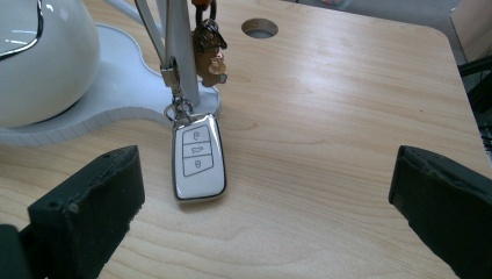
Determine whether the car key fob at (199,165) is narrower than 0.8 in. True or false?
False.
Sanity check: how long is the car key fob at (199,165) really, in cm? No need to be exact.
7
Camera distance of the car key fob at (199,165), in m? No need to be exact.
0.19
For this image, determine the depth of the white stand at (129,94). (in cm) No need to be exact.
24
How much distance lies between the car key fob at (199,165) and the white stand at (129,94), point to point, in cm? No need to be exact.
11
